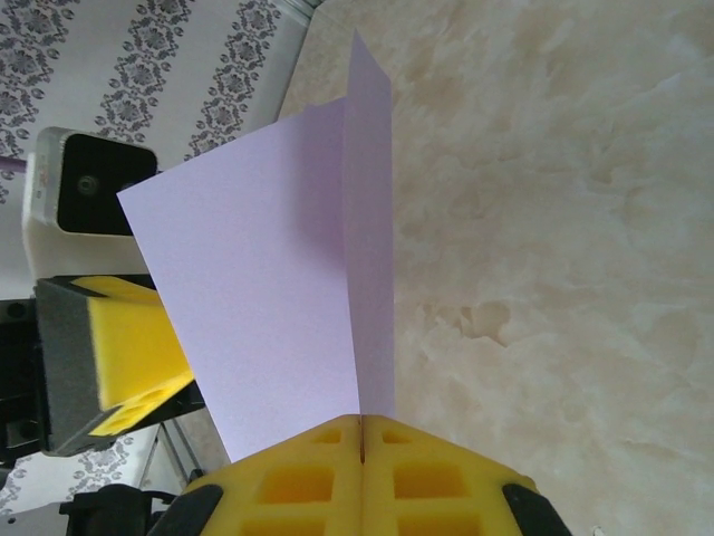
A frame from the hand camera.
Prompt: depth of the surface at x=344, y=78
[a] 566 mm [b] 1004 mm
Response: [a] 566 mm

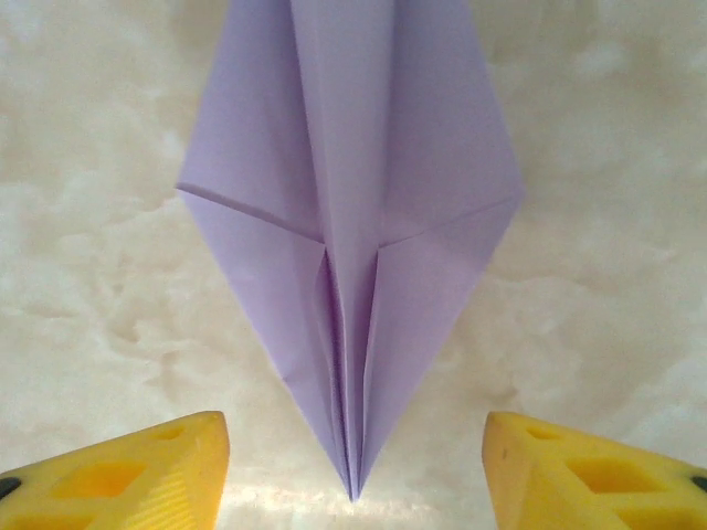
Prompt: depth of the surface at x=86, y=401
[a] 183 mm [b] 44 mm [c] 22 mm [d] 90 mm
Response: [a] 183 mm

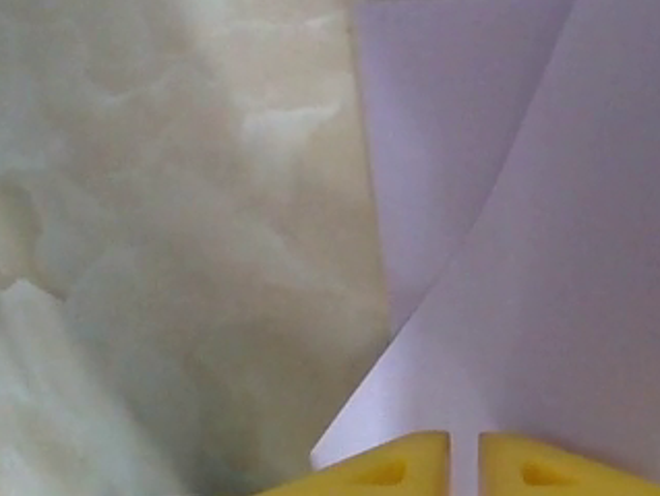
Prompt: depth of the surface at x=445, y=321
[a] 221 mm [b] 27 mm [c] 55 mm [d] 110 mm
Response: [d] 110 mm

